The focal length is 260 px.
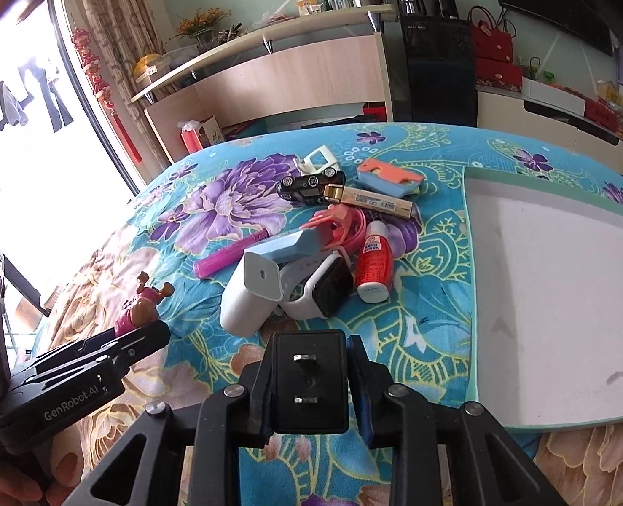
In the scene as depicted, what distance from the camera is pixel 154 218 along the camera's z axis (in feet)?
1.15

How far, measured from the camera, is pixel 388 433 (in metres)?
0.06

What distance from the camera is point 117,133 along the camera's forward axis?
3.483ft

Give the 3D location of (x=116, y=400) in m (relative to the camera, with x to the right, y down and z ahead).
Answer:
(-0.178, 0.128, 0.155)

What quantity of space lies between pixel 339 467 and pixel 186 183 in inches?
18.40

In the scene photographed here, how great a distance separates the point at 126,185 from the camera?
136.1 cm

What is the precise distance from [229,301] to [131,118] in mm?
1613

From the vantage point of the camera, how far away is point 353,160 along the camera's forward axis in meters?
0.32

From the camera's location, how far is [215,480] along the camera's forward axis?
38mm

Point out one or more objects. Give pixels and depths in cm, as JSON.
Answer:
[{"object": "black plug adapter", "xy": [310, 383], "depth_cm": 8.4}]

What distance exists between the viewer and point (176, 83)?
1309 mm

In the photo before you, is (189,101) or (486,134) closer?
(486,134)

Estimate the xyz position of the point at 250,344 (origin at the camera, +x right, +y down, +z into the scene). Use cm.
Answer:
(-4.4, 6.4, 17.2)

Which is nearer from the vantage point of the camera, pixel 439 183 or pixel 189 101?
pixel 439 183

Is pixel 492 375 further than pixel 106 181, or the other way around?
pixel 106 181

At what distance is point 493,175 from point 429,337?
0.614ft

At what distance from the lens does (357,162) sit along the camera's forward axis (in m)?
0.32

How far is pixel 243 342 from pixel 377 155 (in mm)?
276
